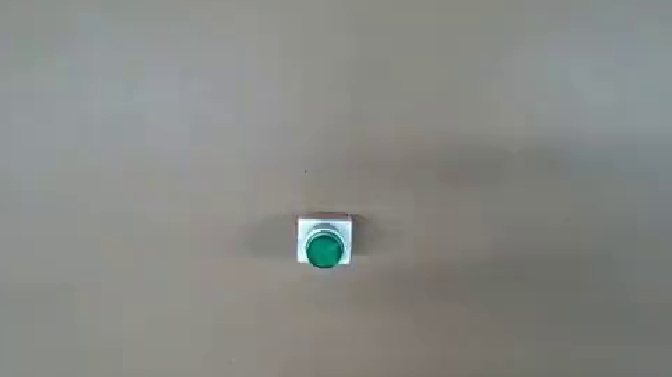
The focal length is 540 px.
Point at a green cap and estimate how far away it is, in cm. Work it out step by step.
Location: (324, 245)
Opposite edges: (306, 249), (344, 249)
Apparent size = 344 - 306 = 38 px
Actual size ~ 2.4 cm
Depth = focal length * actual size / apparent size = 540 * 2.4 / 38 = 34.1 cm
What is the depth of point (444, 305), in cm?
42.6
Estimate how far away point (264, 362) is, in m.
0.434
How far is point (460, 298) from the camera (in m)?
0.425
